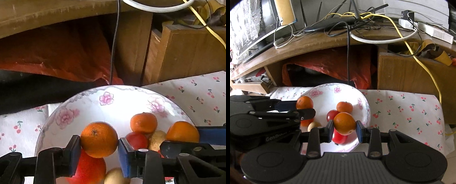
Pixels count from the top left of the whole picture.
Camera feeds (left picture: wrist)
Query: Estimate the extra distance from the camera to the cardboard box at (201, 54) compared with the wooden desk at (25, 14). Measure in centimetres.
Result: ~10.4 centimetres
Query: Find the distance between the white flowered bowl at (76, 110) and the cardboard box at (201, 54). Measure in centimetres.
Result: ~21.7 centimetres
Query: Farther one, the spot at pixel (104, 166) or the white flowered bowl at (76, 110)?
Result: The white flowered bowl at (76, 110)
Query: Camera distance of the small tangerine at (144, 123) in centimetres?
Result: ~20.3 centimetres
